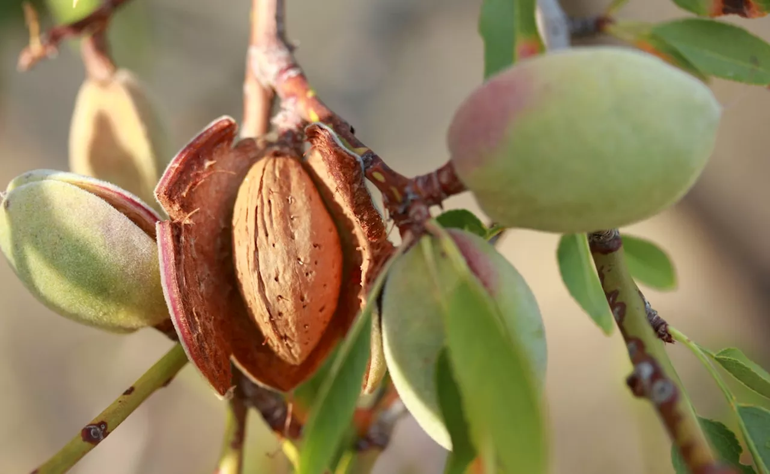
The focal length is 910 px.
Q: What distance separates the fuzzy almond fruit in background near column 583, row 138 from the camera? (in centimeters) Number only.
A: 13.6
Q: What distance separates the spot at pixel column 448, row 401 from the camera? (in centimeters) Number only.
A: 14.6
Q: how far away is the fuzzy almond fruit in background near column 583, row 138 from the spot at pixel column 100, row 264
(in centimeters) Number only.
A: 9.9
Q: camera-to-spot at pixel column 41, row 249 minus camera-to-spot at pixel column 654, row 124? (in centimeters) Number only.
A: 4.3
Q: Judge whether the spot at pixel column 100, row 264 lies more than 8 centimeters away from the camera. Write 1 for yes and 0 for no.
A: 1
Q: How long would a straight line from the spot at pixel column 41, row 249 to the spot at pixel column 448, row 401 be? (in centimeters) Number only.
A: 8.9
